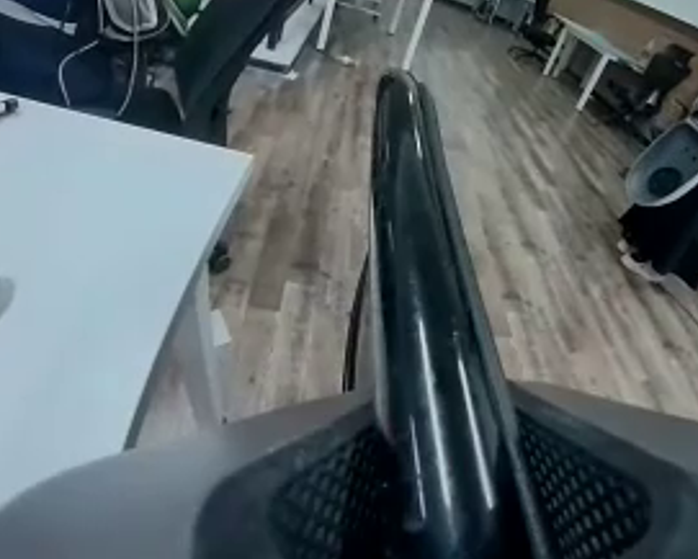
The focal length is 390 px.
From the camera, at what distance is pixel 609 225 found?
6.432 ft

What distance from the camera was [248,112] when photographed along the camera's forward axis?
190.4cm

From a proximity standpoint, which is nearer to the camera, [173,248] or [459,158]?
[173,248]

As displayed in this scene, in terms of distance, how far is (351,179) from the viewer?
5.681ft

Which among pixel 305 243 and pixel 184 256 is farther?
pixel 305 243

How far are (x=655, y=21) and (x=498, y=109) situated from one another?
8.432 feet

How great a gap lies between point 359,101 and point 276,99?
1.727 ft

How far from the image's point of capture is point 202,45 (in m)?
0.81

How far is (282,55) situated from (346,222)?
4.993ft

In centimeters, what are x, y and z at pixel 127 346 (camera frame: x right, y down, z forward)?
(-15.7, 5.1, 27.6)

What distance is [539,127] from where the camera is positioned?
2.77 m

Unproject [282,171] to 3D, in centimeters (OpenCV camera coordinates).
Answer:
(-30.0, -45.7, 166.0)

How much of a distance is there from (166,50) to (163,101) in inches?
14.28

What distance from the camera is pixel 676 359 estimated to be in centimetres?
134.1

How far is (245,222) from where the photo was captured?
56.07 inches

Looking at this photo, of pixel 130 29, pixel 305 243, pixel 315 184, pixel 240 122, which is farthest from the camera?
pixel 240 122

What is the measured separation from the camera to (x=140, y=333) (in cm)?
28.4

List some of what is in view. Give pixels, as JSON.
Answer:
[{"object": "round black chair tube", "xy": [413, 243]}]
